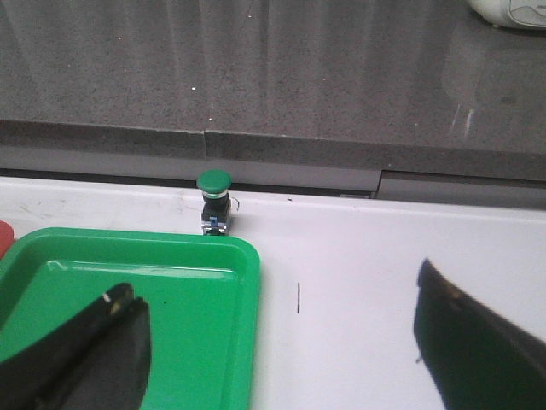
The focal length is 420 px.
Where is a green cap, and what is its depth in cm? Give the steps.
Position in the image: (215, 181)
Edge pixels: (197, 181), (230, 181)
Size in the image = 230 - 197 = 33 px
Real size: about 3.7 cm
Depth = focal length * real size / size in the image = 420 * 3.7 / 33 = 47.1 cm
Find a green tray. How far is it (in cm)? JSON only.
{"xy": [198, 282], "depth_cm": 45.0}
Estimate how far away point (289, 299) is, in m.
0.440
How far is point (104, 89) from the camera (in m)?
0.578
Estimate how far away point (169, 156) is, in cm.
53.6
